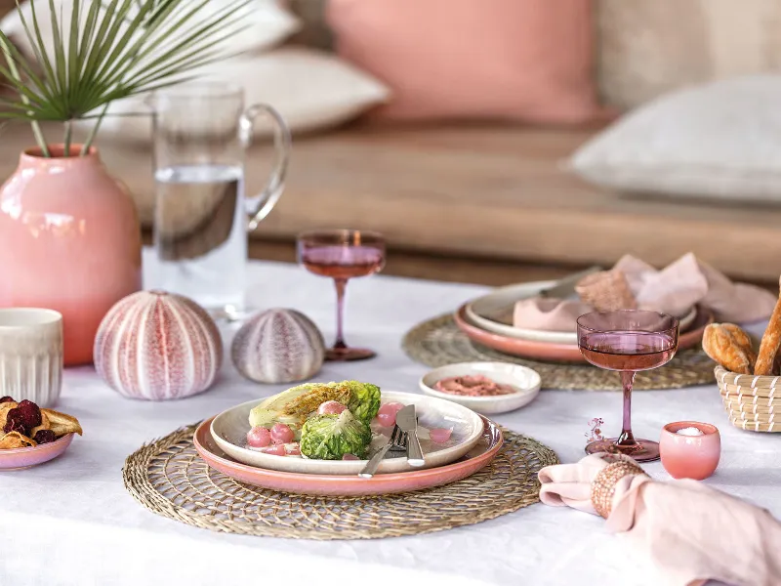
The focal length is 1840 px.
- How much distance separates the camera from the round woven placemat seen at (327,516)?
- 5.0 ft
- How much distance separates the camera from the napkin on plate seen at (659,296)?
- 6.6 ft
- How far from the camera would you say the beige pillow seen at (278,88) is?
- 11.8 ft
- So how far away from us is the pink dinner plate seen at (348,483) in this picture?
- 5.0 ft
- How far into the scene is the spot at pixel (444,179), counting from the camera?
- 10.6 ft
